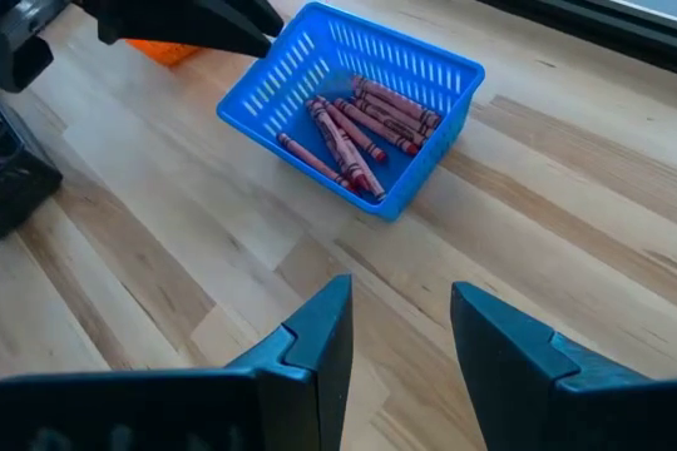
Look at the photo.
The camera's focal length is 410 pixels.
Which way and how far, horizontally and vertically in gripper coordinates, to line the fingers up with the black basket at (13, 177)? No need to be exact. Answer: 32 centimetres to the left and 3 centimetres down
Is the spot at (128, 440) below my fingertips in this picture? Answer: Yes
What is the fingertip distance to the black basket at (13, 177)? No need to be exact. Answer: 40 centimetres
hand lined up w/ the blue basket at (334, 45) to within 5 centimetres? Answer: No
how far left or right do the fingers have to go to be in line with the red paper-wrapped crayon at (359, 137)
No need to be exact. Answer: 2 centimetres to the left
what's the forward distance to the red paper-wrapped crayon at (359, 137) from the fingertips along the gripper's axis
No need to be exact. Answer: 21 centimetres
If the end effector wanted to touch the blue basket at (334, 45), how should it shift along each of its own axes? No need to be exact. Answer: 4 centimetres to the left, 8 centimetres up and 26 centimetres forward
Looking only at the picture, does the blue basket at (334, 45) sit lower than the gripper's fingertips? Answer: No
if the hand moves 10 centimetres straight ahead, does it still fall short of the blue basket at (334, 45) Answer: Yes
